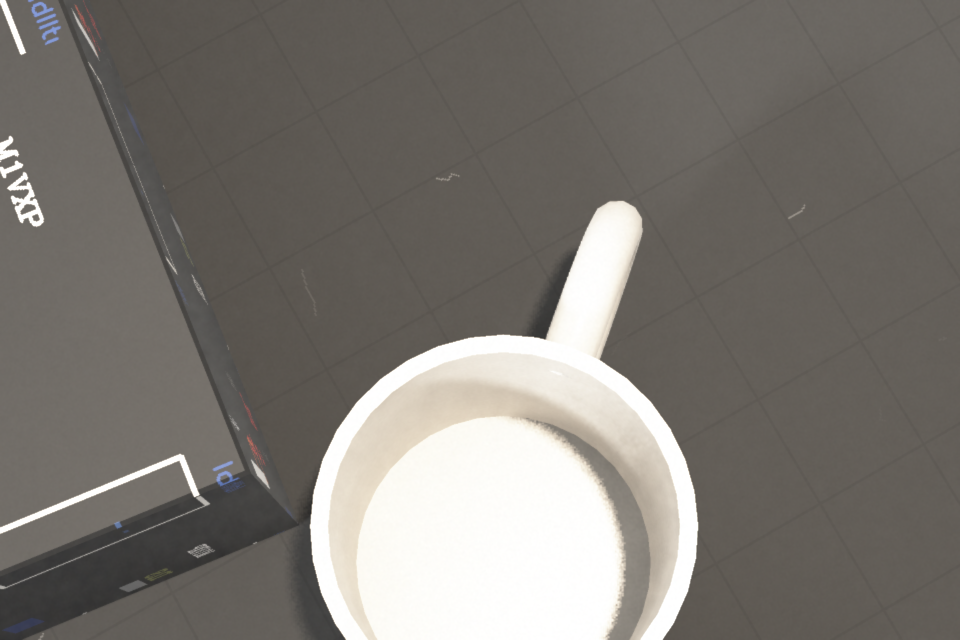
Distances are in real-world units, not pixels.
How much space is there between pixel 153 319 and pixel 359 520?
3.61 inches

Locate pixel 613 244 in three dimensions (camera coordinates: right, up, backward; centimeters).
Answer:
(2.5, 1.4, -41.9)

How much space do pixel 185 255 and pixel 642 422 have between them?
0.115 metres

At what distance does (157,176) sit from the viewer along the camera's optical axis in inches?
19.11

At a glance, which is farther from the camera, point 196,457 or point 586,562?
point 586,562

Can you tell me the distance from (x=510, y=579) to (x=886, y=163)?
123mm

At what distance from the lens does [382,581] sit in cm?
47.6

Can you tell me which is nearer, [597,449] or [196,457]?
[196,457]

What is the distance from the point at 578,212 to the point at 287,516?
0.308 ft

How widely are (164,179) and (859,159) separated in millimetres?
152

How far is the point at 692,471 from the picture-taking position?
484 millimetres

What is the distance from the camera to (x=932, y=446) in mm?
484

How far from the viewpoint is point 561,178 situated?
0.496 m

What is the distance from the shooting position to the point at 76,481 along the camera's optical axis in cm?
38.9

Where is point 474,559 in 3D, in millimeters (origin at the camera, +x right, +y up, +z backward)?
(-1, -50, -477)

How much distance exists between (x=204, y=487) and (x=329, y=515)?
2.4cm

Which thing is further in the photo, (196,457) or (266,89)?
(266,89)

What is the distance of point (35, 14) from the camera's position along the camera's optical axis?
1.326 feet

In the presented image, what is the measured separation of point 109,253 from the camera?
1.299 feet

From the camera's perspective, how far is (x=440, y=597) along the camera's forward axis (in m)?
0.475

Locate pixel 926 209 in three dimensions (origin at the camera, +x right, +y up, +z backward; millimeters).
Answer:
(97, 24, -494)
